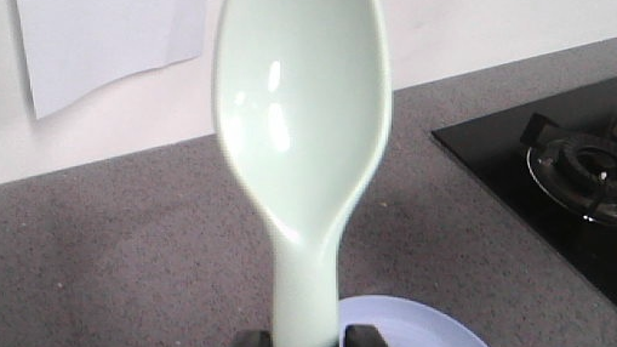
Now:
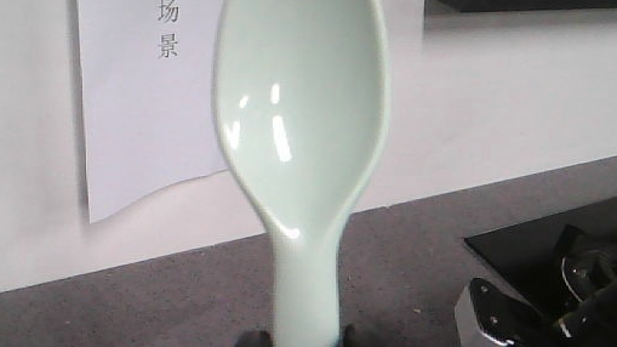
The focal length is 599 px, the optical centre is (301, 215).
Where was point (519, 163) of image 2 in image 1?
[488, 53]
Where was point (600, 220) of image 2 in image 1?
[567, 110]
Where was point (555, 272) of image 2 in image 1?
[521, 162]
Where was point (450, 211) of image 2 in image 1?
[417, 104]
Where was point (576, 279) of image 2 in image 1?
[541, 169]
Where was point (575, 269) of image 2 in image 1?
[540, 159]
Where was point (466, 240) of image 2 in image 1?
[433, 133]
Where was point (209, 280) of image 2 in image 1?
[170, 180]
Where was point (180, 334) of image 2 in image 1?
[143, 233]
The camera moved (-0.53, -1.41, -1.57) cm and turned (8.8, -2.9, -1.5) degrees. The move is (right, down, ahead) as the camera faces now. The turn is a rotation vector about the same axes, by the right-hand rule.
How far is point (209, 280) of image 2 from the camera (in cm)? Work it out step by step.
In image 1: (170, 180)
Lens distortion: small
Corrected for the turn = (170, 180) rotated by (-8.8, 2.9, 1.5) degrees = (201, 269)
Disparity in y = 269 - 280 = -11 px
Pixels from centre = 269 - 215 = 54 px
Depth = (focal length × move down - pixels from centre × move ahead) / disparity = (599 × (-1.41) - 54 × (-1.57)) / (-11) = (-844.59 - (-84.78)) / (-11) = -759.81 / (-11) = 69.1 cm
